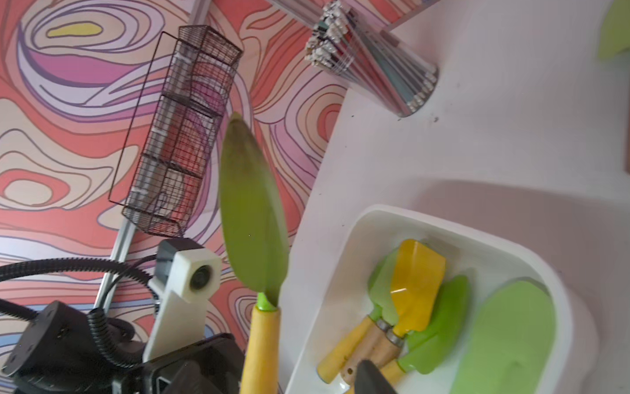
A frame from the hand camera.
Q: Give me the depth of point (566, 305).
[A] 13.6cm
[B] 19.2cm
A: B
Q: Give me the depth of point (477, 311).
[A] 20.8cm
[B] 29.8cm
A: B
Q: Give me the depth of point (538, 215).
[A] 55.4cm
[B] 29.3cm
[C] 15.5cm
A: B
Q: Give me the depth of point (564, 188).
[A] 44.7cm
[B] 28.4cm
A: B
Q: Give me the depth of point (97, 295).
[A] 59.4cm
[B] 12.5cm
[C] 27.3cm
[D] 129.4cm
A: A
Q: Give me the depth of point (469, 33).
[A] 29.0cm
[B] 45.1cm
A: B
